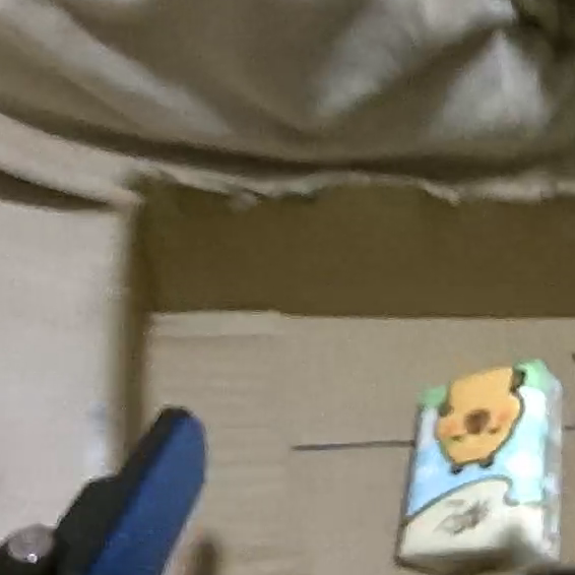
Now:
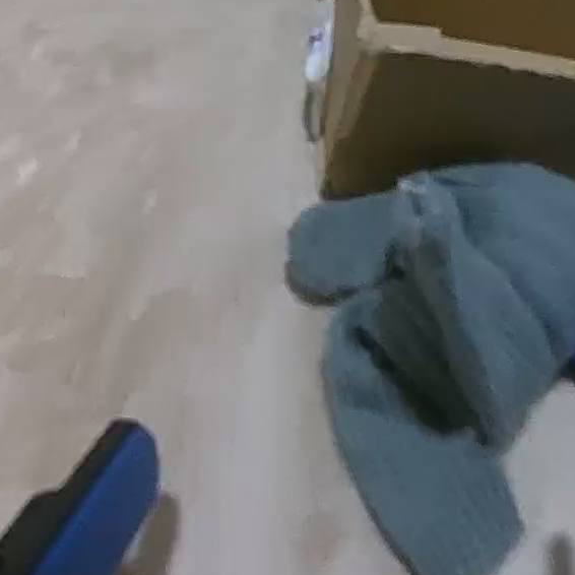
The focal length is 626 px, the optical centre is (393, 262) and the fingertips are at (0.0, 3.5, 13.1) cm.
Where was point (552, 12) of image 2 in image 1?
[428, 271]
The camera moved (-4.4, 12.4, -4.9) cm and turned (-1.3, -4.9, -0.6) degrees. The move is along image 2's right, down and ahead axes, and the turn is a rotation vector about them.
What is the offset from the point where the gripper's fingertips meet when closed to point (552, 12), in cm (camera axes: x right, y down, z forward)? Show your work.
Same point in image 1: (428, 271)
Lens distortion: too large to triangulate
Depth ≈ 28.5 cm
Right of the camera ≈ 7.8 cm
Down from the camera ≈ -12.4 cm
Offset = (right, down, depth) - fingertips = (7.8, -12.4, 28.5) - (0.0, 3.5, 13.1) = (7.8, -15.9, 15.4) cm
Would closing now pinch that exact spot? no
